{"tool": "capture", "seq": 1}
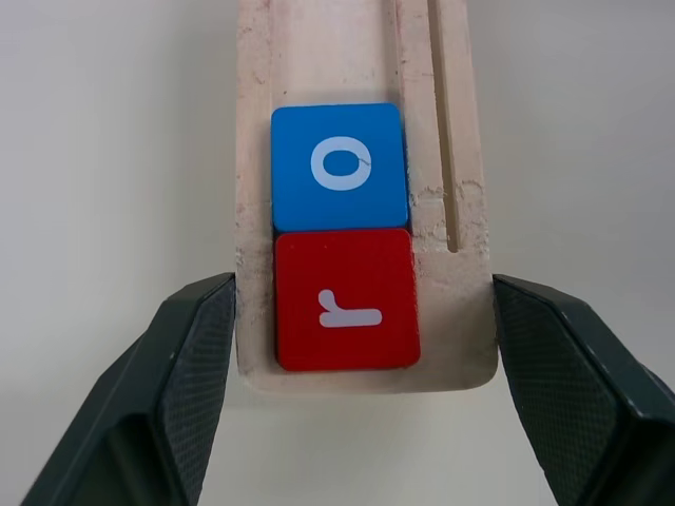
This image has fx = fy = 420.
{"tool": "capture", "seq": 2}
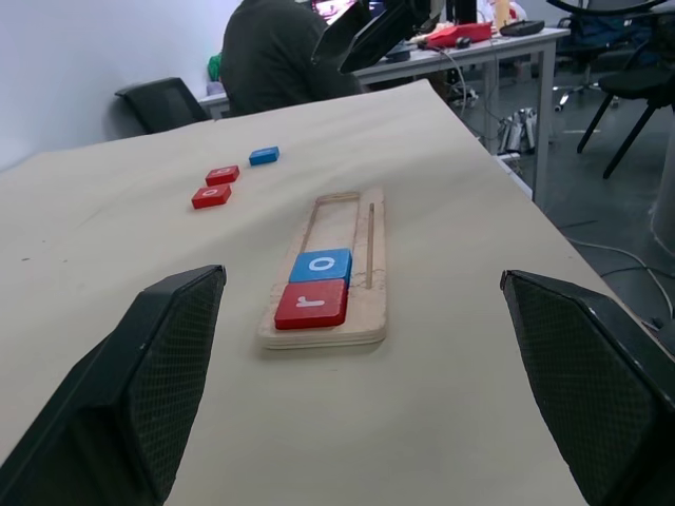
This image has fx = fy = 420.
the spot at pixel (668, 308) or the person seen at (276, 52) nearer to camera The person seen at (276, 52).
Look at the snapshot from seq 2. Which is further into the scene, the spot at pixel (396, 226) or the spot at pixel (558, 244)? The spot at pixel (396, 226).
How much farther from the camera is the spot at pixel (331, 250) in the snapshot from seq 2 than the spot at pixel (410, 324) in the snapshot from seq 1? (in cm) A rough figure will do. 14 centimetres.
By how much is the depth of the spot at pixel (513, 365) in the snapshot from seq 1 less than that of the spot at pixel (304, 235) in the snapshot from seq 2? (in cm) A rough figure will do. 17 centimetres.
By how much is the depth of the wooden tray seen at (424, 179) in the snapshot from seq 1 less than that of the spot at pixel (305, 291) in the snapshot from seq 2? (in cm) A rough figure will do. 9 centimetres.
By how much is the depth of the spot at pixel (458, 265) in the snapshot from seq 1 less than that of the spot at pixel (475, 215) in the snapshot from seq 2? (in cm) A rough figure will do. 16 centimetres.
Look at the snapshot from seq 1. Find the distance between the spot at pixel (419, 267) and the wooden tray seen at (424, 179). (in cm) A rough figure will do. Approximately 2 centimetres.
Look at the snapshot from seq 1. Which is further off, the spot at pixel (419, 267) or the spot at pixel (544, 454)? The spot at pixel (419, 267).
